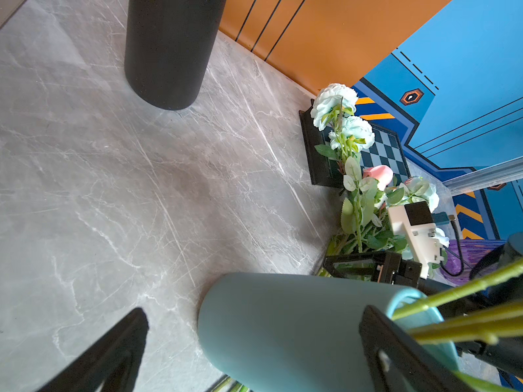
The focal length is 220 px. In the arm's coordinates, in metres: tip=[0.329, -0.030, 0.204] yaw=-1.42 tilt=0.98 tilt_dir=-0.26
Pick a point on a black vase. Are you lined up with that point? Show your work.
Black vase: at (171, 28)
Where the gripper would land, going straight down: (169, 302)
Offset right in the image ≈ -0.053 m
Offset up in the image ≈ 0.237 m
Image right, in the arm's axes = (cos(yaw), sin(yaw)) = (cos(-1.42), sin(-1.42)) = (0.150, -0.989)
Image up, in the arm's axes = (-sin(yaw), cos(yaw)) = (0.989, 0.150)
Move = offset right · image right + offset up · image up = -0.053 · (0.150, -0.989) + 0.237 · (0.989, 0.150) = (0.226, 0.088) m
Goal = tip + move = (0.329, -0.030) + (0.226, 0.088) = (0.555, 0.058) m
Length of the move = √(0.226² + 0.088²) = 0.243 m
Lined up (within 0.02 m)? 0.243 ≥ 0.02, so no
